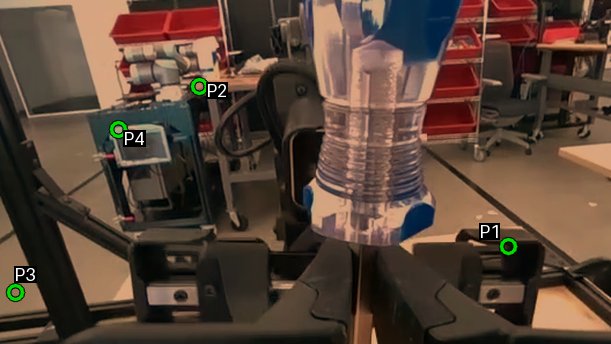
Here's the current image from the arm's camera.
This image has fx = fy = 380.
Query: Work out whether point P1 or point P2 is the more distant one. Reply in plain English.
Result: Comparing how far point P1 and point P2 are from the camera, the farther is point P2.
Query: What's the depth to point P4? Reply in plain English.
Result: Point P4 is at a depth of 216 cm.
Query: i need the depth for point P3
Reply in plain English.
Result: In camera coordinates, point P3 has a depth of 207 cm.
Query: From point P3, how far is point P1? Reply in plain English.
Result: The real-world distance between point P3 and point P1 is approximately 261 cm.
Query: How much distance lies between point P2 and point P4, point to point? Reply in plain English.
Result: Measured in 3D, the distance from point P2 to point P4 is 51 cm.
